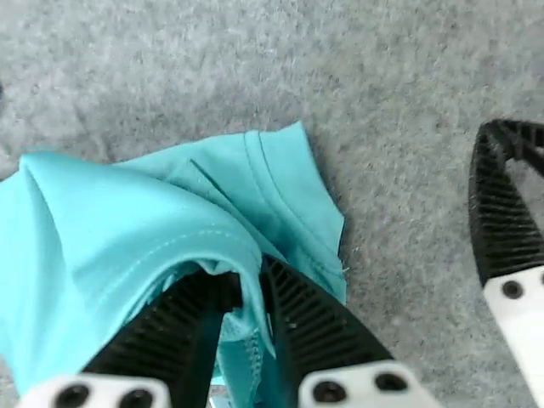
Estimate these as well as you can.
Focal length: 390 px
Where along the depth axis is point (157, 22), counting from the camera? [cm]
17.0cm.
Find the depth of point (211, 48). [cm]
Maybe 17.3cm.
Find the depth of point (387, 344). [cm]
The camera is 21.2cm from point (387, 344).
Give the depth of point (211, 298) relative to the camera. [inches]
It's about 4.2in away.
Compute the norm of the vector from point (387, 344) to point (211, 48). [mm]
177mm or so.
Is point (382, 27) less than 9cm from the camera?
No.
